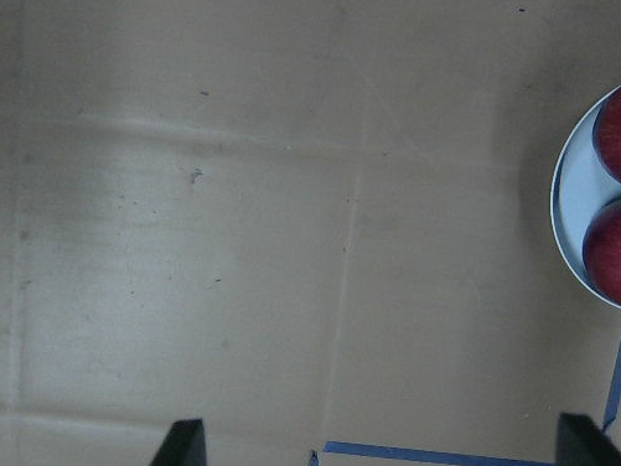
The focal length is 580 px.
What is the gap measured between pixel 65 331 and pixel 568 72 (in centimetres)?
42.8

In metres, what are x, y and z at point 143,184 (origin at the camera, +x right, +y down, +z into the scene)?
(-0.124, -0.037, 0.435)

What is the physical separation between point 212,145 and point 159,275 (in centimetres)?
10.8

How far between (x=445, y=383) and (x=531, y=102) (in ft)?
0.745

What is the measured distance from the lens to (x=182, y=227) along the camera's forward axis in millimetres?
440

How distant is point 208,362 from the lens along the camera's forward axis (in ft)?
1.500

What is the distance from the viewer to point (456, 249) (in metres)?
0.439

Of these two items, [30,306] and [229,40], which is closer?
[229,40]

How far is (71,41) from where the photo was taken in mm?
419

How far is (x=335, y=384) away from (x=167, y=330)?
0.138 m

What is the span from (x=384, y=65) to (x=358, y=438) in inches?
11.51

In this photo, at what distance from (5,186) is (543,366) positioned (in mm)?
436

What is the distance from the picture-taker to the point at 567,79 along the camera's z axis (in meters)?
0.416

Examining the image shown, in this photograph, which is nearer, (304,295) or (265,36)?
(265,36)

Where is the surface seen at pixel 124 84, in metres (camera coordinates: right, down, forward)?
(-0.135, -0.108, 0.423)

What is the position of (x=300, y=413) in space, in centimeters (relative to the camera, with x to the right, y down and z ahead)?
(-0.8, 14.4, 46.3)

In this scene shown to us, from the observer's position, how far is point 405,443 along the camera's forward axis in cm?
46.6

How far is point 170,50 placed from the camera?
418mm

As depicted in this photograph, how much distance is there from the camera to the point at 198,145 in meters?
0.429

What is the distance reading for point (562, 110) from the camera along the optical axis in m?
0.420

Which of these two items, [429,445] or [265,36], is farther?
[429,445]
